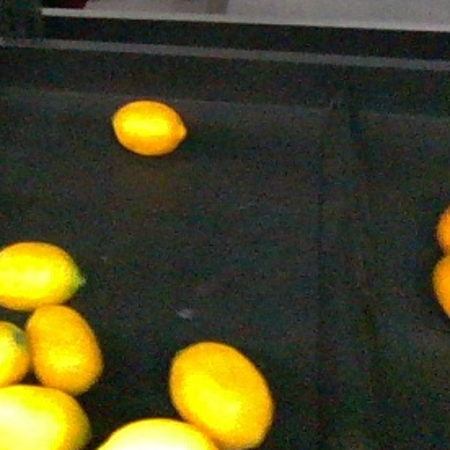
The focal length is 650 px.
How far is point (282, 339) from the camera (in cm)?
57.9
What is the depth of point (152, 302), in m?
0.621
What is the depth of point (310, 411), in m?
0.515
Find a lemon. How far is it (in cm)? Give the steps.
Position in the image: (219, 390)
Opposite edges: (175, 356), (268, 430)
Span in pixels = √((268 − 175)² + (430 − 356)²) = 119 px
True span ≈ 8.8 cm
Depth = focal length × true span / span in pixels = 650 × 8.8 / 119 = 48.1 cm
